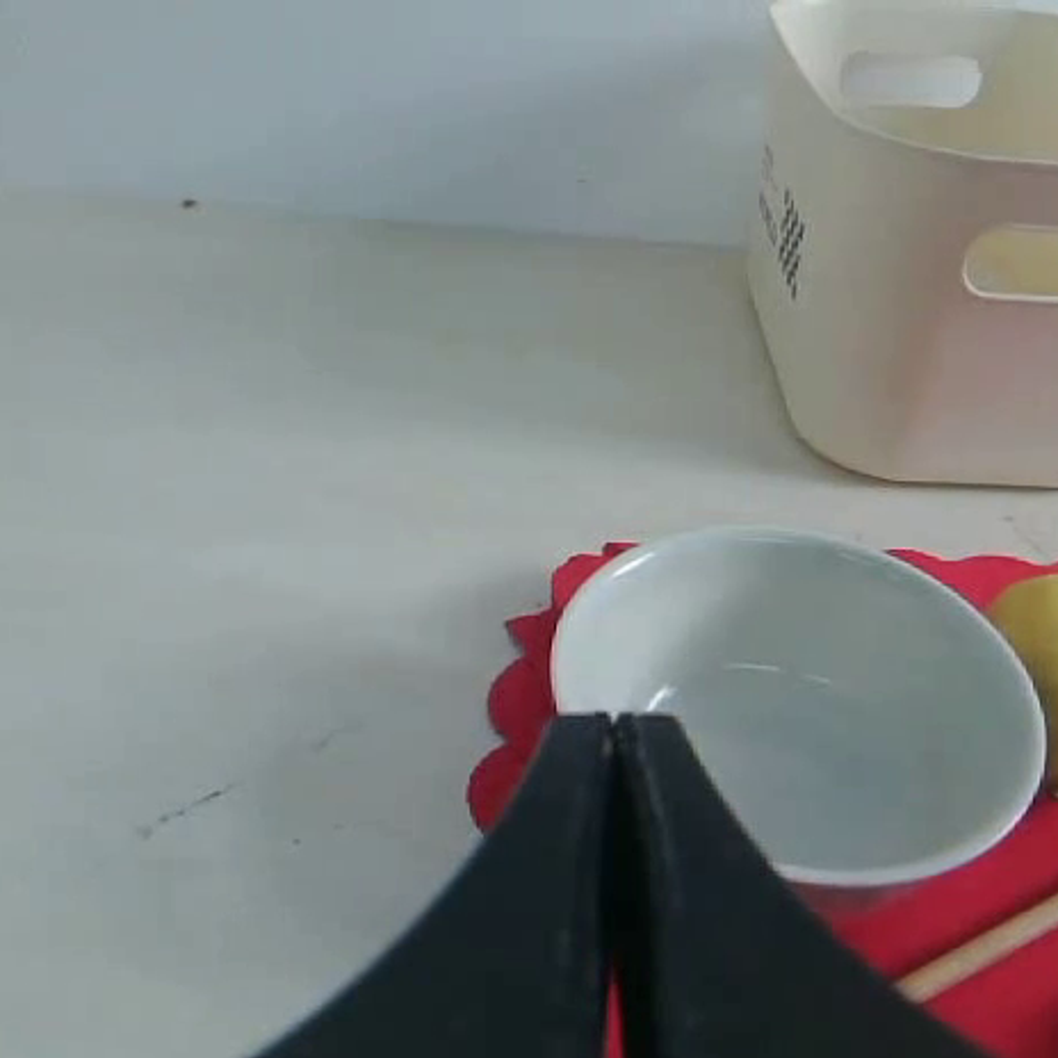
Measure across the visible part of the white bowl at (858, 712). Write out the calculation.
True size: about 12.2 cm
Edge pixels: (626, 554), (1004, 834)
Apparent size = sqrt((1004 - 626)^2 + (834 - 554)^2) = 470 px
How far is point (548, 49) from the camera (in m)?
0.589
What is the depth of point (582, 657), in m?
0.306
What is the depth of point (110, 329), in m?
0.521
